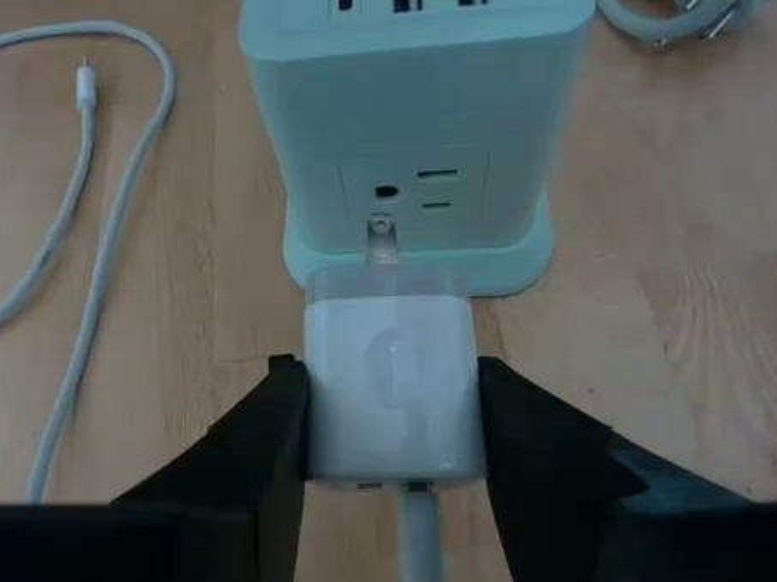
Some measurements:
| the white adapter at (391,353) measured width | 29 mm |
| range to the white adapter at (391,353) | 101 mm |
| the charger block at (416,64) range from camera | 103 mm |
